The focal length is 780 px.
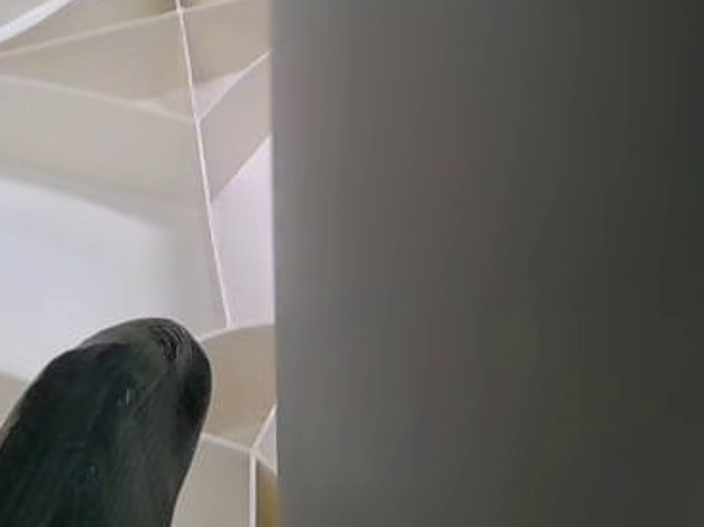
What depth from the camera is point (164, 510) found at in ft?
0.253

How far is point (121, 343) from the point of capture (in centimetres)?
8.0

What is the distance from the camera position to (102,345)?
79 mm

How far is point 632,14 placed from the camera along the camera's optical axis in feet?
0.175

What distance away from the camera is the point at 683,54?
5.4cm

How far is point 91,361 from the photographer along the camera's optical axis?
0.076 metres

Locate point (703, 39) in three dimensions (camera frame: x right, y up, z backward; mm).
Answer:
(24, 15, -53)

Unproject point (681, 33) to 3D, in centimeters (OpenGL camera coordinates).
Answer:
(2.2, 1.6, -5.3)

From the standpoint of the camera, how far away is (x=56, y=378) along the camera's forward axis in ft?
0.242

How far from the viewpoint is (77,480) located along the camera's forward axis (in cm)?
6.2

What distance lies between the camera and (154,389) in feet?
0.254
